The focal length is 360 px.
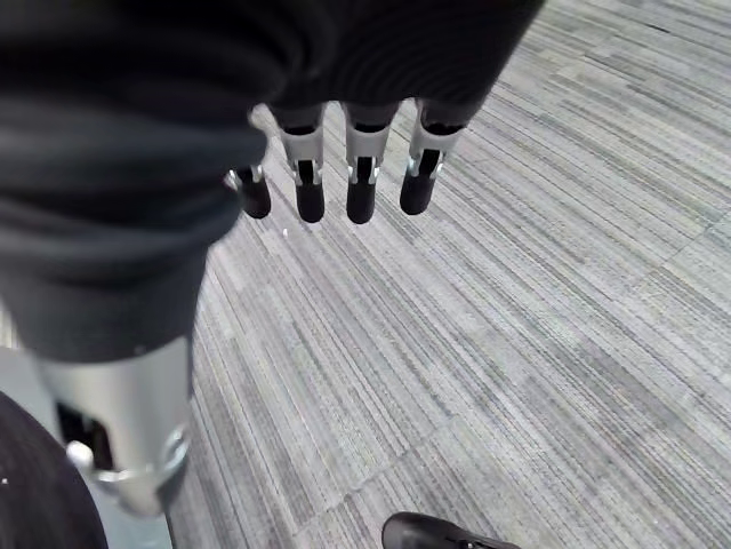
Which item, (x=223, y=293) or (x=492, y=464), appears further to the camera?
(x=223, y=293)

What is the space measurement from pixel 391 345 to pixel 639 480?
34.2 cm

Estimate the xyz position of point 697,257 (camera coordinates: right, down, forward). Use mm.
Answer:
(483, -54, 509)

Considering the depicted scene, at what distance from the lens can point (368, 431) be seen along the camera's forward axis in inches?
20.24

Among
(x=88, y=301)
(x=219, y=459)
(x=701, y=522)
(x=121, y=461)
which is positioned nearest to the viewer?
(x=88, y=301)

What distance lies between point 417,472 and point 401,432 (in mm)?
53

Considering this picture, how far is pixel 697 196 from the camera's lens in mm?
544

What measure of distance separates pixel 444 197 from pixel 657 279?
337 millimetres

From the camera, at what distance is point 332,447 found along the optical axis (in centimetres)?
51.7

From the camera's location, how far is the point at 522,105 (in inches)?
27.17

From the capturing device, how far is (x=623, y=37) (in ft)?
2.327

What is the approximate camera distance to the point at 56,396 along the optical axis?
12.1 cm

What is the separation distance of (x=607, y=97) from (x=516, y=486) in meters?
0.685

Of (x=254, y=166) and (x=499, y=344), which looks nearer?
(x=254, y=166)

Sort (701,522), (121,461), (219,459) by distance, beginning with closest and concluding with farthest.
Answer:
1. (121,461)
2. (701,522)
3. (219,459)

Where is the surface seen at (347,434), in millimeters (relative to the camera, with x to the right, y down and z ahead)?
(-14, 200, 519)

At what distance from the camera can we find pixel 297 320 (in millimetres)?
609

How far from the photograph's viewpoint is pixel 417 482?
47.7 cm

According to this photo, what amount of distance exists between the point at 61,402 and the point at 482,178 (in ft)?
2.158

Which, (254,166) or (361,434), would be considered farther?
(361,434)

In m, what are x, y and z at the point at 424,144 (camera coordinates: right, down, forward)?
(0.023, -0.052, 0.124)

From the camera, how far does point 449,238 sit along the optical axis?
60.6 cm

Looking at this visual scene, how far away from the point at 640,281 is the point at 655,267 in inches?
1.29
